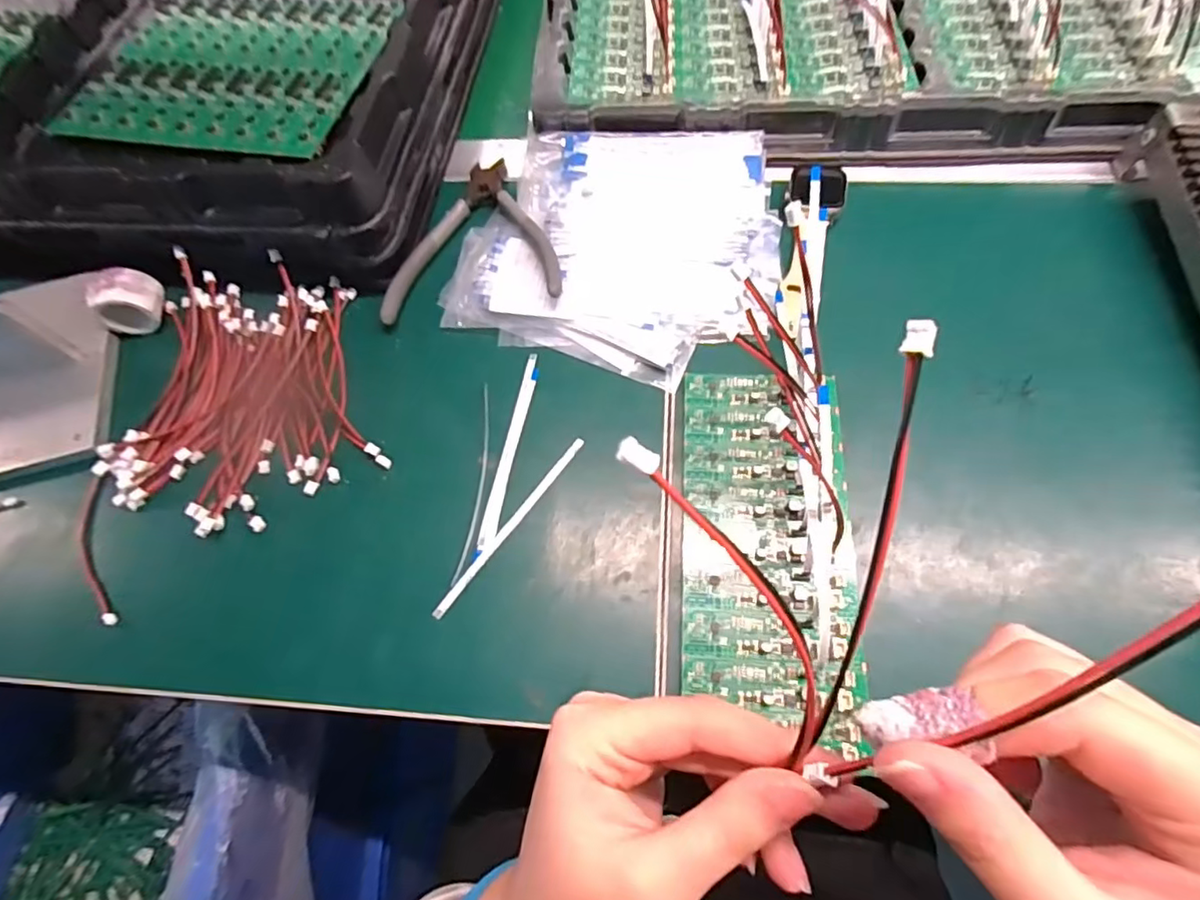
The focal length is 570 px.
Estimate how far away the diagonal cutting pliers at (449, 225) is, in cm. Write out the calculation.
Opposite edges: (379, 311), (562, 278)
Physical size parallel to the image plane ≈ 12.0 cm
Size in the image = √((562 − 379)² + (311 − 278)²) = 186 px
Depth = focal length × physical size ÷ size in the image = 570 × 12.0 ÷ 186 = 36.8 cm
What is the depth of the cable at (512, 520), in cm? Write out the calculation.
Opposite edges: (581, 439), (434, 617)
Physical size parallel to the image plane ≈ 12.4 cm
Size in the image = √((581 − 434)² + (617 − 439)²) = 231 px
Depth = focal length × physical size ÷ size in the image = 570 × 12.4 ÷ 231 = 30.6 cm
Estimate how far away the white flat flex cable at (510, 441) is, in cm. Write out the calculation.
Opposite edges: (534, 354), (483, 550)
Physical size parallel to the image plane ≈ 11.4 cm
Size in the image = √((534 − 483)² + (550 − 354)²) = 203 px
Depth = focal length × physical size ÷ size in the image = 570 × 11.4 ÷ 203 = 32.0 cm
